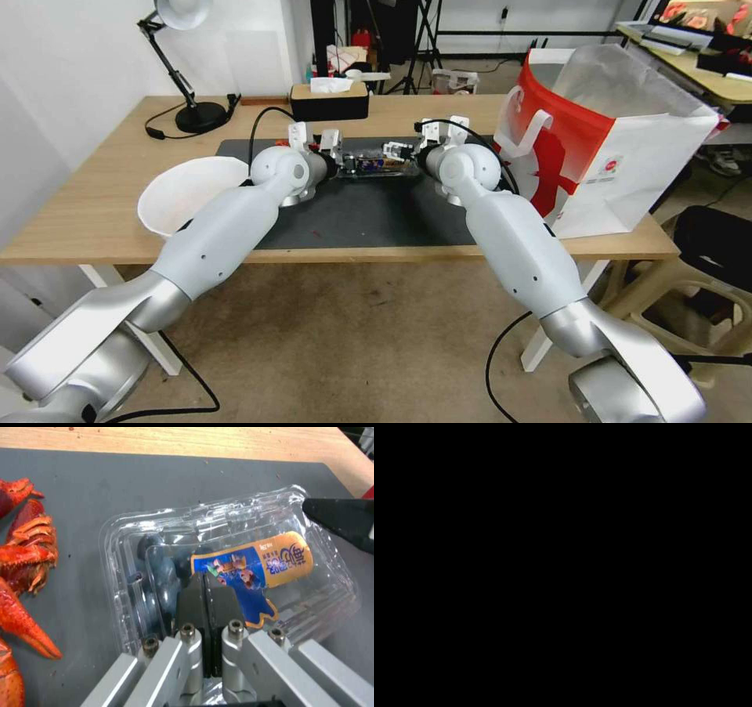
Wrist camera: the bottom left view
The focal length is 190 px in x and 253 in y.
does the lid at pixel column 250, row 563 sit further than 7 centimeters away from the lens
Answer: Yes
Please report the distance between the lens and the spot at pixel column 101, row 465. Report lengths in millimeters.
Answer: Relative to the camera, the spot at pixel column 101, row 465 sits at a depth of 201 millimeters.
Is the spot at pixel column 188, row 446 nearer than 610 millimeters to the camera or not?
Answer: Yes
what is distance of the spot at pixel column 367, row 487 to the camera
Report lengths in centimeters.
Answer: In camera coordinates, the spot at pixel column 367, row 487 has a depth of 40.9 centimeters.
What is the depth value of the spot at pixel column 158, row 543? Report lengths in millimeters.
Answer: From the viewpoint of this photo, the spot at pixel column 158, row 543 is 169 millimeters away.
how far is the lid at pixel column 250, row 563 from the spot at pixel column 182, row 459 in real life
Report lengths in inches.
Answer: The distance of the spot at pixel column 182, row 459 from the lid at pixel column 250, row 563 is about 5.7 inches.
